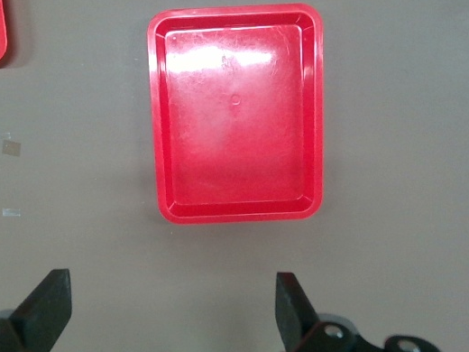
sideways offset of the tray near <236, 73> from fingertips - 0.07 m to the right.
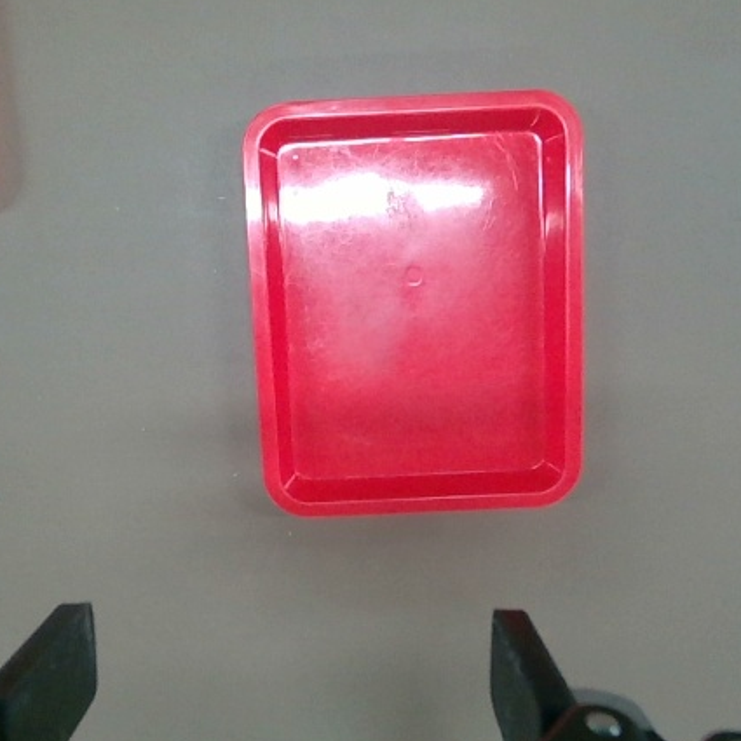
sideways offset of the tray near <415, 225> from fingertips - 0.07 m to the right.
